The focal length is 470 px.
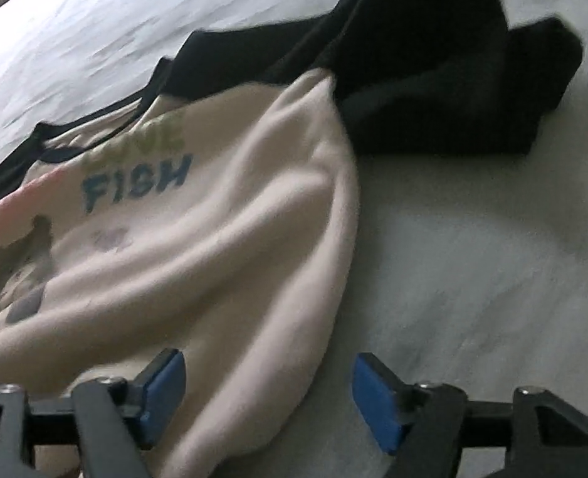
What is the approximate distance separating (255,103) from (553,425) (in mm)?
239

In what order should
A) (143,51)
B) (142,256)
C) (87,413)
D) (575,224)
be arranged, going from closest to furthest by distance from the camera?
(87,413) → (575,224) → (142,256) → (143,51)

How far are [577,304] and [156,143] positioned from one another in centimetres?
25.2

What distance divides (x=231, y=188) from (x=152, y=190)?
67 millimetres

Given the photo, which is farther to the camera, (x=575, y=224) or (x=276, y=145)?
(x=276, y=145)

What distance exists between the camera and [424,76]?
211 mm

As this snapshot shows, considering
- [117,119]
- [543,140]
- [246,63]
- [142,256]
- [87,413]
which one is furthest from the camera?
[117,119]

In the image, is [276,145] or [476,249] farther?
[276,145]

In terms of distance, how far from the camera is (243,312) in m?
0.19

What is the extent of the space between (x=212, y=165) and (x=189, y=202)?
0.03 m

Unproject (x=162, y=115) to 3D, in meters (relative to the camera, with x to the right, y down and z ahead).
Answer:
(-0.086, -0.082, 0.291)

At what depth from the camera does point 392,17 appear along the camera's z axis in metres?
0.23

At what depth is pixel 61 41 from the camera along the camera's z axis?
1.887 feet

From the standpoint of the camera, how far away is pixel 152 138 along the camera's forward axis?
287 mm

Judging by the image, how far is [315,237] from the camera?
0.20 metres

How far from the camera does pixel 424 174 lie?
0.703 ft

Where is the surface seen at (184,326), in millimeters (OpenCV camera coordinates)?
(-46, 37, 189)

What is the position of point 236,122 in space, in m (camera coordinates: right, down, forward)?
(-0.034, -0.070, 0.274)

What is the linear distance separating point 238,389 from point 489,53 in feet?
0.61

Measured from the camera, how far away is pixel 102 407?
0.08 metres

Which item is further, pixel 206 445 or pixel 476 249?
pixel 476 249

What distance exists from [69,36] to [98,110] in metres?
0.29

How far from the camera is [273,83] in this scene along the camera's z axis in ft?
0.89
